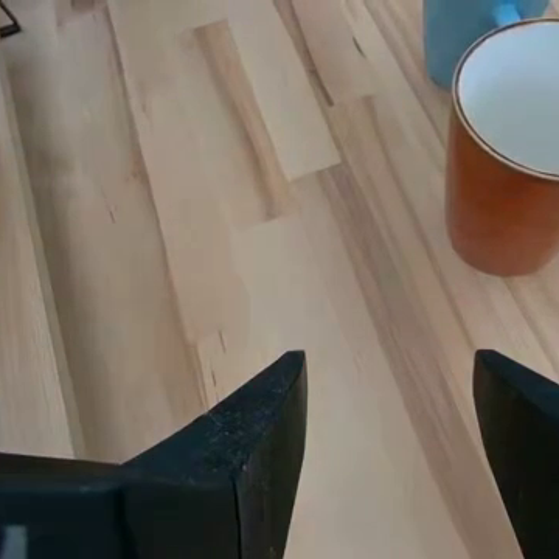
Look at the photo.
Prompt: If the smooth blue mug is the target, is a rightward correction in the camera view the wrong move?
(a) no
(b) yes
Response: (a) no

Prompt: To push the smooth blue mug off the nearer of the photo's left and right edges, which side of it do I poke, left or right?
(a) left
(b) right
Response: (a) left

